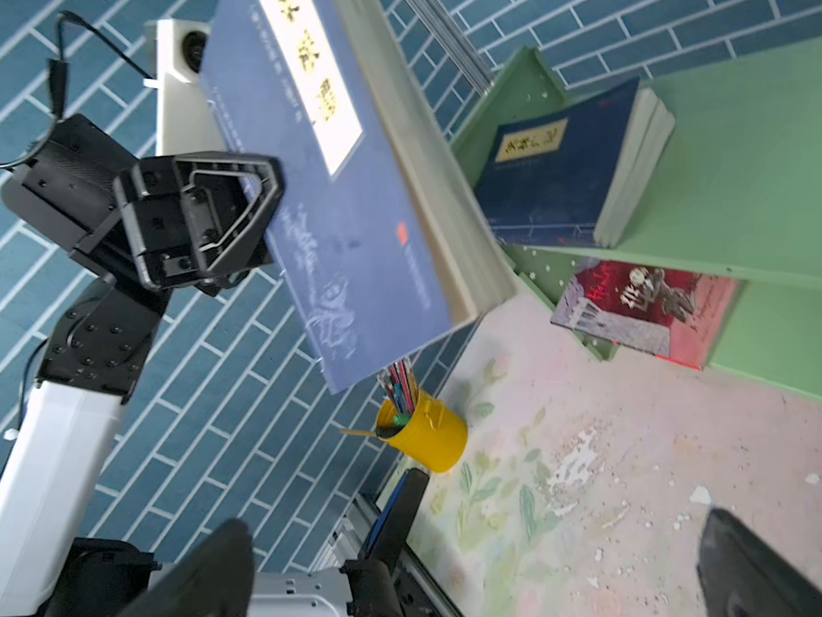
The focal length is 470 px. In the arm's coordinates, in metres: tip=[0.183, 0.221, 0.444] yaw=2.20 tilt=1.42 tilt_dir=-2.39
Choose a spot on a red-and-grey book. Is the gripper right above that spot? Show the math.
Red-and-grey book: at (647, 303)
Spot straight below the gripper: below the picture
Error right in the picture: about 0.006 m
Error up in the picture: about 0.323 m
Picture right, in the arm's axes = (cos(yaw), sin(yaw)) = (cos(2.20), sin(2.20)) = (-0.589, 0.808)
Picture up, in the arm's axes = (-sin(yaw), cos(yaw)) = (-0.808, -0.589)
Move = error right * picture right + error up * picture up = 0.006 * (-0.589, 0.808) + 0.323 * (-0.808, -0.589) = (-0.265, -0.185) m
New position = tip + move = (0.183, 0.221) + (-0.265, -0.185) = (-0.082, 0.036) m
Distance to move = sqrt((-0.265)^2 + (-0.185)^2) = 0.323 m
Lined up (within 0.02 m)? 0.323 >= 0.02, so no
